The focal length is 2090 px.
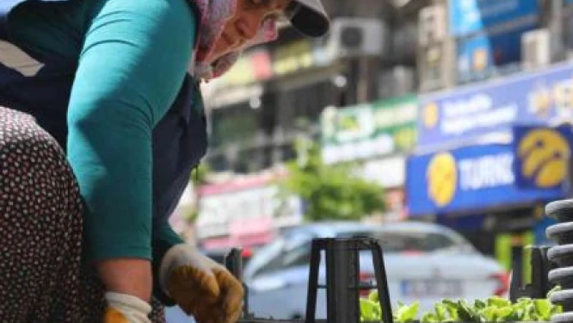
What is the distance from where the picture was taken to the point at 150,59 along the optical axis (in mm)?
3284

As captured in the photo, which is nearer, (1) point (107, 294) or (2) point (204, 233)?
(1) point (107, 294)

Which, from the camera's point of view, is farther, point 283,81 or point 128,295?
point 283,81

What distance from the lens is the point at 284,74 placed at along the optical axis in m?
48.3

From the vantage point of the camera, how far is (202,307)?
144 inches

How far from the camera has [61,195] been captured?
3.16m

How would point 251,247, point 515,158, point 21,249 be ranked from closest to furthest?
point 21,249
point 515,158
point 251,247

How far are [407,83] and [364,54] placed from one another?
1.50 meters

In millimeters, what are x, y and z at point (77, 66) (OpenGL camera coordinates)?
(-354, 160, -3511)

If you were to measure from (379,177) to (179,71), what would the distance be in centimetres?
3775

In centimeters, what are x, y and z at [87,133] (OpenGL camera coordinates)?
(-31, 4, -321)

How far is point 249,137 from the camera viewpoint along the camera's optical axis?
165 ft

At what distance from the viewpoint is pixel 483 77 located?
38.5m

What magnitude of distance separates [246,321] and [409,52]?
40375mm

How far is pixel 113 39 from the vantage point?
10.8 ft

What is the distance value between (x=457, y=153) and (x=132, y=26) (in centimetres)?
3260

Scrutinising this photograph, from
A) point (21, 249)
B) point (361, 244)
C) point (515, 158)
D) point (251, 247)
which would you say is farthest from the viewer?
point (251, 247)

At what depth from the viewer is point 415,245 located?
17.8 meters

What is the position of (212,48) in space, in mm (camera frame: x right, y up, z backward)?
(-129, 198, -3669)

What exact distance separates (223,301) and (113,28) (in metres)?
0.57

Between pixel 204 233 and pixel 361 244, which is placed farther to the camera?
pixel 204 233

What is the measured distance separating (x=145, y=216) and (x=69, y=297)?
0.57 feet

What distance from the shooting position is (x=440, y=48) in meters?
41.2
